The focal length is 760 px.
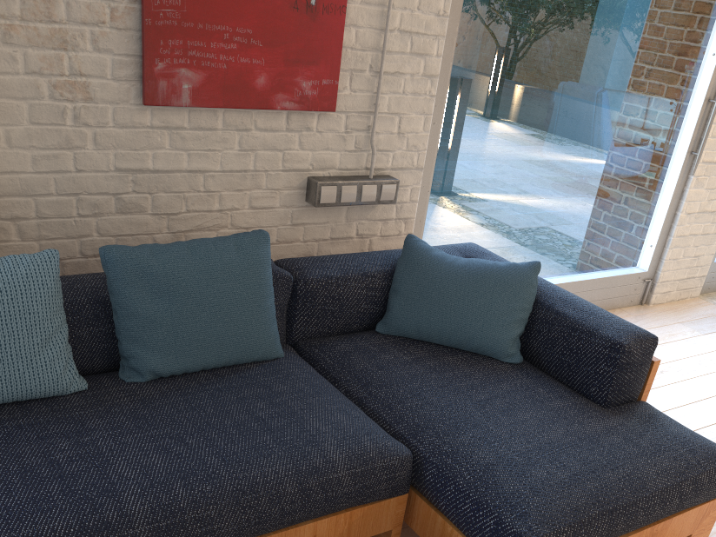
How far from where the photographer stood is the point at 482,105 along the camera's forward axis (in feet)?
11.9

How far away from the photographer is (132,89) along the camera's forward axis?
2.63 meters

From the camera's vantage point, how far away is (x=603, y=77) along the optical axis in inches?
157

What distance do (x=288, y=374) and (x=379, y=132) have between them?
123cm

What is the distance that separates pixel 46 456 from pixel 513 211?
275 cm

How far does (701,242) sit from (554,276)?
120cm

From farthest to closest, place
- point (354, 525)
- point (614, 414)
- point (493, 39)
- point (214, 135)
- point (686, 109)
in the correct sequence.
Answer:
point (686, 109)
point (493, 39)
point (214, 135)
point (614, 414)
point (354, 525)

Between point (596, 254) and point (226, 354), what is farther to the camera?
point (596, 254)

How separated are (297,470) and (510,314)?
1125mm

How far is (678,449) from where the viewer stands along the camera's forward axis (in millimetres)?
2334

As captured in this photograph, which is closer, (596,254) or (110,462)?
(110,462)

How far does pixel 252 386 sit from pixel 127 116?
1012 mm

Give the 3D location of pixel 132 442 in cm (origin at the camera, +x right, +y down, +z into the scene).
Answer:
(-60, 46, 196)

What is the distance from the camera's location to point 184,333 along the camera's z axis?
2310 mm

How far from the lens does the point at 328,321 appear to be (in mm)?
2817

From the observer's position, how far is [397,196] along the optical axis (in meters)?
3.40

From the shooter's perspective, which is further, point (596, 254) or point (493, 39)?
point (596, 254)

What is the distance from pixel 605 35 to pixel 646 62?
1.26 feet

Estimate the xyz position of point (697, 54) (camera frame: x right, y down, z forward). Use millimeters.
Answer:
(1828, -1131, 4327)

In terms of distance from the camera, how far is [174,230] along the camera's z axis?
2873 millimetres

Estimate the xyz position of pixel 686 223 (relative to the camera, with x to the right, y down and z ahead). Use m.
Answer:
(1.99, -0.26, 4.70)

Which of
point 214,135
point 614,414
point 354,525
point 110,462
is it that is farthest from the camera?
point 214,135

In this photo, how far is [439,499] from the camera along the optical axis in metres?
2.10
